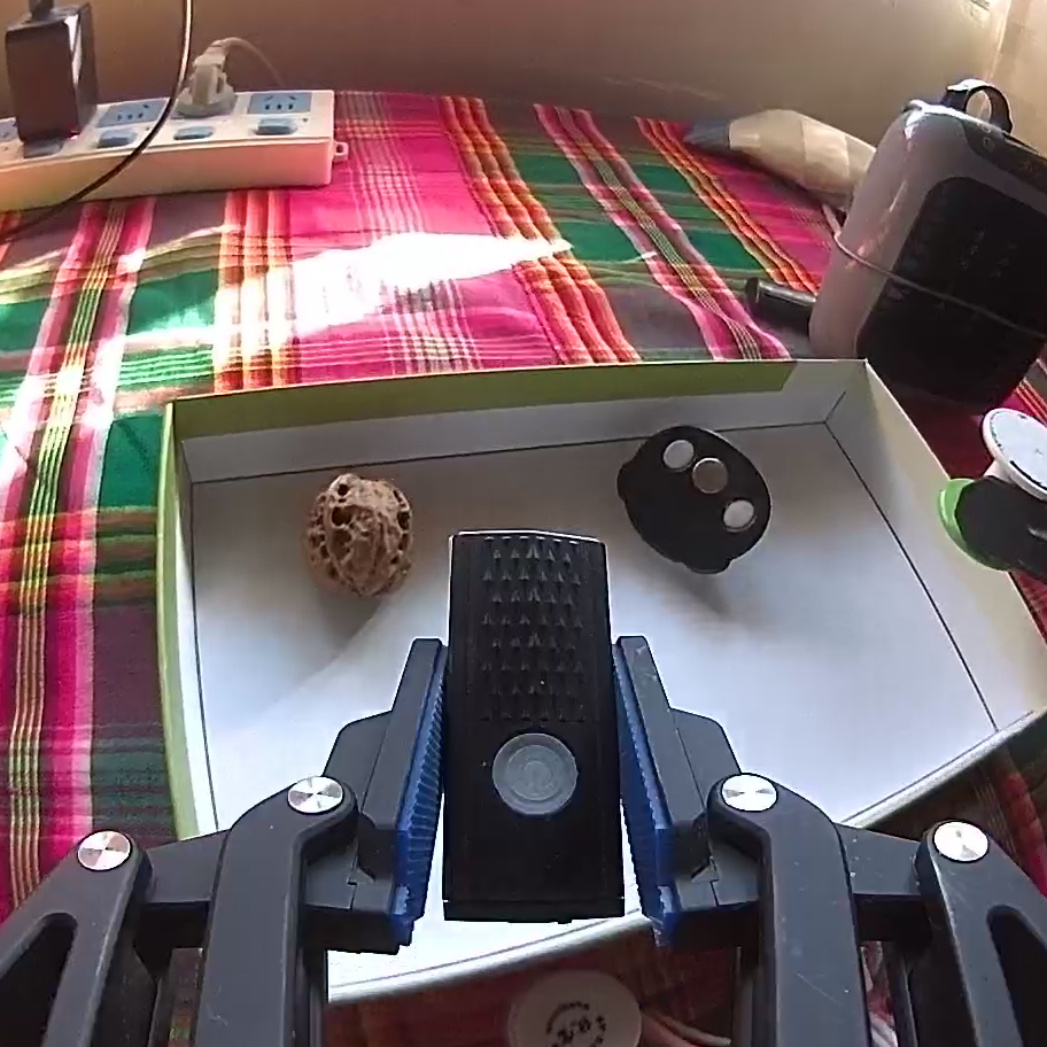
To shrink the gap between the power strip and the black remote, which way in the picture should the power strip be slid, left or right? Right
If a vertical crop line were drawn between the black remote and the power strip, which side, left or right, should you keep to retain the black remote? Right
A laser rangefinder at the camera fires one pulse that strikes both the black remote and the power strip. Does the reflection off the black remote come back earlier? Yes
Rotate the picture 90 degrees anticlockwise: which edge, top or bottom, is the shallow white box seen at (755, 664) now closer to? Top
Advising a photographer using on-camera flash on two matching objects: which risks being underexposed, the power strip or the walnut? The power strip
If the picture were mirrored top-to-bottom, would the black remote then sit nearer the bottom edge than the black disc? No
